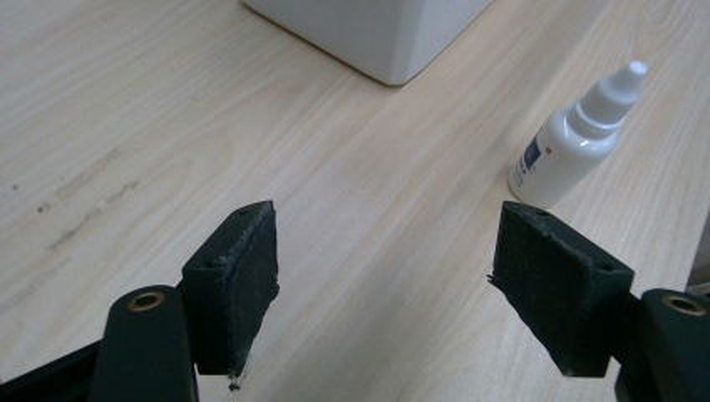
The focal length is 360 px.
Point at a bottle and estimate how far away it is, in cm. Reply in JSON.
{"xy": [573, 143], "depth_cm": 15.7}
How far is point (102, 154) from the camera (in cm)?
20.8
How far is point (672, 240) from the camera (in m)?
0.195
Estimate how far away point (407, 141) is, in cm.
22.0
